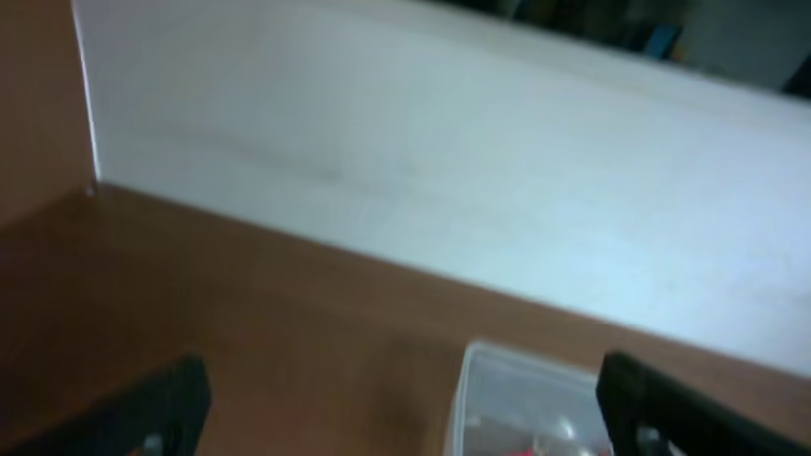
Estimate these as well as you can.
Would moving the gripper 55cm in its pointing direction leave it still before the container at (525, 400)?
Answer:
No
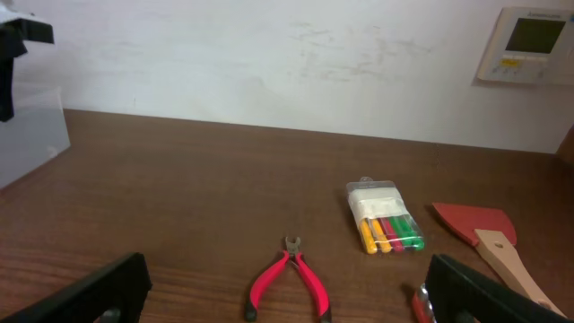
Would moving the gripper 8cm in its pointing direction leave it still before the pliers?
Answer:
Yes
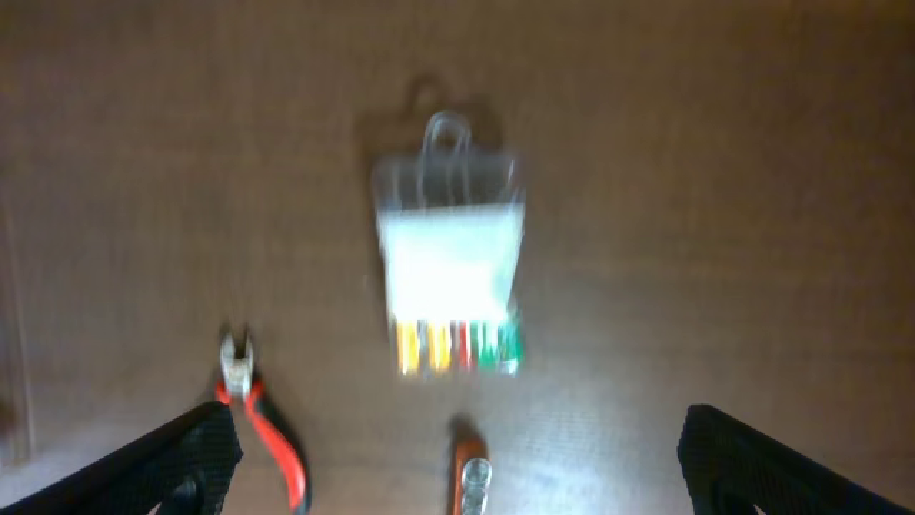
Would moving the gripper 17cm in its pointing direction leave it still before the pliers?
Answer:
No
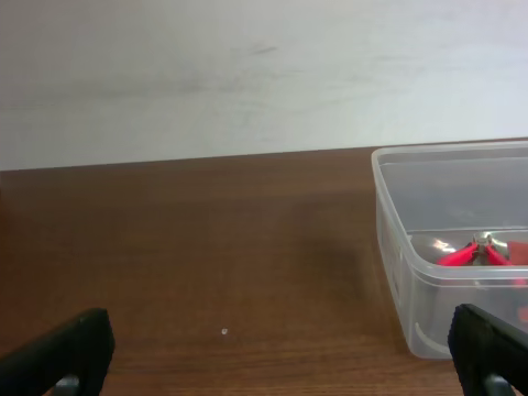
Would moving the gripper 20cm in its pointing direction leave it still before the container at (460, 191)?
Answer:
Yes
